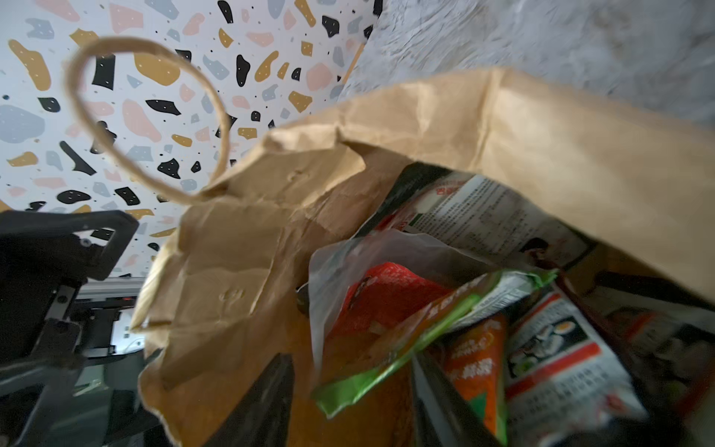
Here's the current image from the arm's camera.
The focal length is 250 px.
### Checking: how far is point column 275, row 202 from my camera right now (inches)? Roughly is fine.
4 inches

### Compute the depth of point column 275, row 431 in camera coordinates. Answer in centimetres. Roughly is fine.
8 centimetres

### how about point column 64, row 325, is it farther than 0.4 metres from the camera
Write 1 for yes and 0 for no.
0

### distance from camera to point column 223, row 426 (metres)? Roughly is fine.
0.06 metres

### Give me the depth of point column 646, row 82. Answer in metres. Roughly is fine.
0.23 metres

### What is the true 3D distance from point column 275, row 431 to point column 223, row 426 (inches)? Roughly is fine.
1 inch

